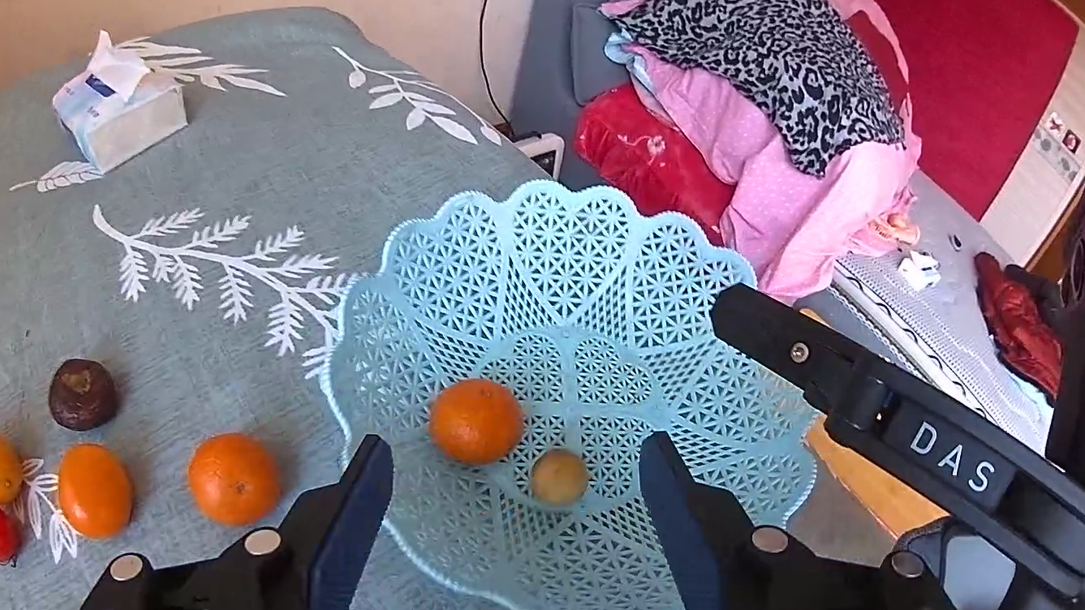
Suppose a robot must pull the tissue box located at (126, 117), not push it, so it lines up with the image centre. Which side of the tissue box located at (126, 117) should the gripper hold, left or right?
right
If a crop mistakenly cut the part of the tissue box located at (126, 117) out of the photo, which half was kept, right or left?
right
